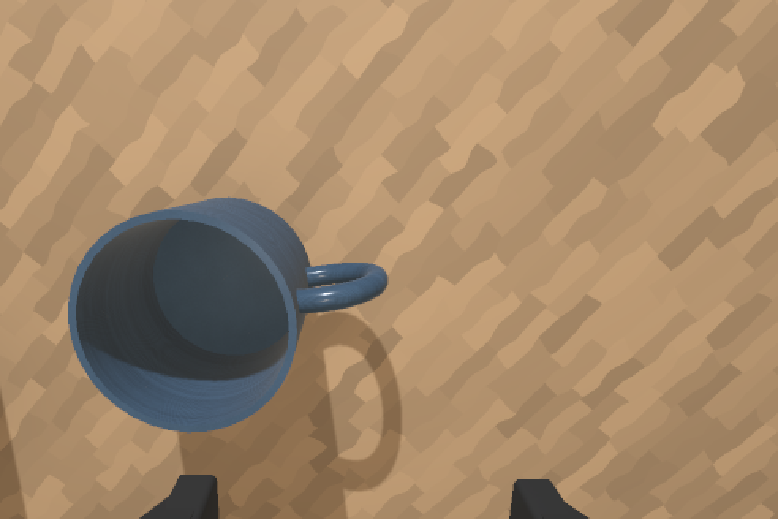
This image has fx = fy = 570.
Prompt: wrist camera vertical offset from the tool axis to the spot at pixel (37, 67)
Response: 11.5 cm up

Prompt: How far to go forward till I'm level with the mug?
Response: roughly 18.1 cm

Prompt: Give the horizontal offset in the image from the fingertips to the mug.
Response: 7.8 cm left

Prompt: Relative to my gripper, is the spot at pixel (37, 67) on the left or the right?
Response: left

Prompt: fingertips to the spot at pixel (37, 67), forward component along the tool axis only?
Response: roughly 18.8 cm

